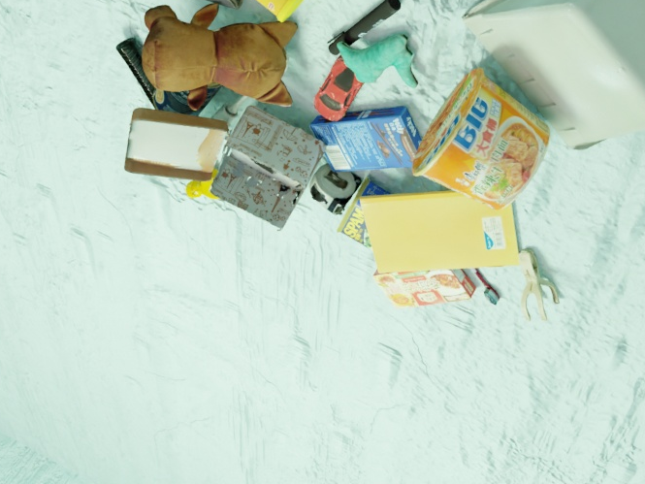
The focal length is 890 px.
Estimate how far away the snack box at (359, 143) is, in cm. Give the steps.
Edges: (323, 146), (421, 135)
Physical size ≈ 13.6 cm
Size in pixels = sqrt((421 - 323)^2 + (146 - 135)^2) = 99 px
Distance from the camera = focal length * physical size / size in pixels = 890 * 13.6 / 99 = 122.3 cm
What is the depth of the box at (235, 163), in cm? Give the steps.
Edges: (131, 116), (310, 183)
Physical size ≈ 27.3 cm
Size in pixels = sqrt((310 - 131)^2 + (183 - 116)^2) = 191 px
Distance from the camera = focal length * physical size / size in pixels = 890 * 27.3 / 191 = 127.2 cm
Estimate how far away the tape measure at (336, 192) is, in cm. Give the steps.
Edges: (314, 173), (352, 198)
Physical size ≈ 6.6 cm
Size in pixels = sqrt((352 - 314)^2 + (198 - 173)^2) = 45 px
Distance from the camera = focal length * physical size / size in pixels = 890 * 6.6 / 45 = 130.5 cm
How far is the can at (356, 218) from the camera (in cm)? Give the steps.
Edges: (374, 182), (353, 239)
Physical size ≈ 8.9 cm
Size in pixels = sqrt((374 - 353)^2 + (239 - 182)^2) = 61 px
Distance from the camera = focal length * physical size / size in pixels = 890 * 8.9 / 61 = 129.9 cm
